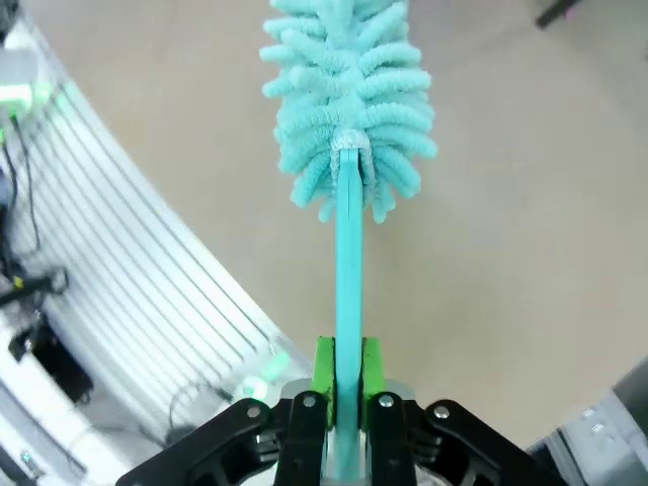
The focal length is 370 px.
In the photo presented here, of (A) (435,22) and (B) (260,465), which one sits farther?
(A) (435,22)

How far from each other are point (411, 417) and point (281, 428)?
0.036 meters

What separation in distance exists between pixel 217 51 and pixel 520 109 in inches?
11.37

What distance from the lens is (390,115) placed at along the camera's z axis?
12.3cm

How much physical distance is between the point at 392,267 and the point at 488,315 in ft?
0.348

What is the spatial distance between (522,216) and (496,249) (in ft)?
0.128

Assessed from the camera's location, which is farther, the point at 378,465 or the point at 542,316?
the point at 542,316

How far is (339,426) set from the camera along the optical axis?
0.369 ft

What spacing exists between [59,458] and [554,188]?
1.165 m

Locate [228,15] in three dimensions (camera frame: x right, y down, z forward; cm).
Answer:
(-8.6, -23.4, 30.6)

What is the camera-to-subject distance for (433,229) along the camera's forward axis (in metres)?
0.317

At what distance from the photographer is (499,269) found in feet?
1.019

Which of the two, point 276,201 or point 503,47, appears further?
point 276,201

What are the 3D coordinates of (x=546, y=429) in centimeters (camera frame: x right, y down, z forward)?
(27.2, 20.9, 34.0)

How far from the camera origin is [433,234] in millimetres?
318

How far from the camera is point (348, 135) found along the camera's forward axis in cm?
12.3

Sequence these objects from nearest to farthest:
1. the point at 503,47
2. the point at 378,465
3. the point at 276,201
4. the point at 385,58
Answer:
the point at 378,465 < the point at 385,58 < the point at 503,47 < the point at 276,201

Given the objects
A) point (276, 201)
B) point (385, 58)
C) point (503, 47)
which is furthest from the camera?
point (276, 201)

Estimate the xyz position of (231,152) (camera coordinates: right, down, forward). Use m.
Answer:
(-0.082, -0.098, 0.345)

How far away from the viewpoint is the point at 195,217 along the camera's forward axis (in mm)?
372

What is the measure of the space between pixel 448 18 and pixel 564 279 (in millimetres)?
261

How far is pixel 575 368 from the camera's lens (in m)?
0.314

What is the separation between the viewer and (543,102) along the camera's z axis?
26.0cm
